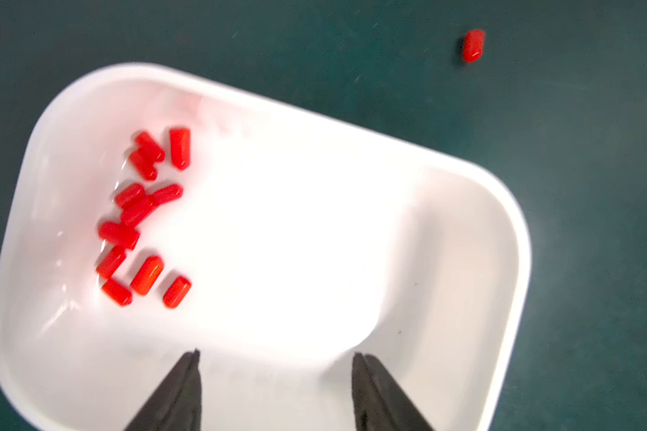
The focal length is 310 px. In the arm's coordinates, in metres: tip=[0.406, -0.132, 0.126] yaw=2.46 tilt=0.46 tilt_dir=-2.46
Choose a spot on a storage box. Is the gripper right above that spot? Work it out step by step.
Storage box: at (462, 266)
Going straight down, the gripper lands at: (265, 279)
Error right in the image: about 0.125 m
Error up in the image: about 0.010 m
Image right, in the arm's axes = (cos(yaw), sin(yaw)) = (cos(2.46), sin(2.46)) = (-0.777, 0.630)
Image up, in the arm's axes = (-sin(yaw), cos(yaw)) = (-0.630, -0.777)
Move = error right * image right + error up * image up = 0.125 * (-0.777, 0.630) + 0.010 * (-0.630, -0.777) = (-0.103, 0.071) m
Target = tip + move = (0.406, -0.132) + (-0.103, 0.071) = (0.303, -0.061) m
Distance to move = sqrt((-0.103)^2 + 0.071^2) = 0.125 m
Lined up (within 0.02 m)? 0.125 >= 0.02, so no
